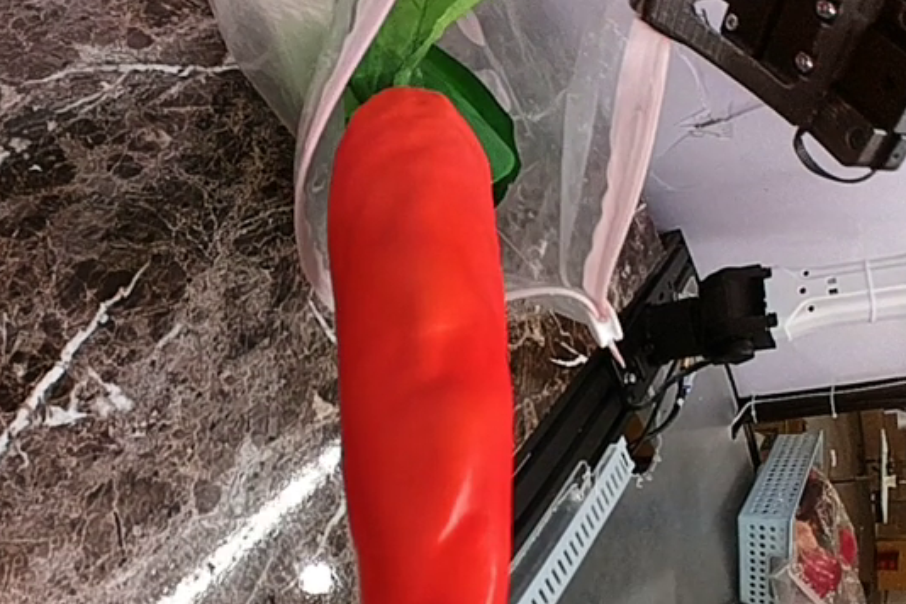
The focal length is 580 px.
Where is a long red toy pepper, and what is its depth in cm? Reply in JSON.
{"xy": [414, 246], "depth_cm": 11.2}
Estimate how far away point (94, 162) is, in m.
0.25
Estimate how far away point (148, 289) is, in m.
0.27
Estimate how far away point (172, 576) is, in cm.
25.5
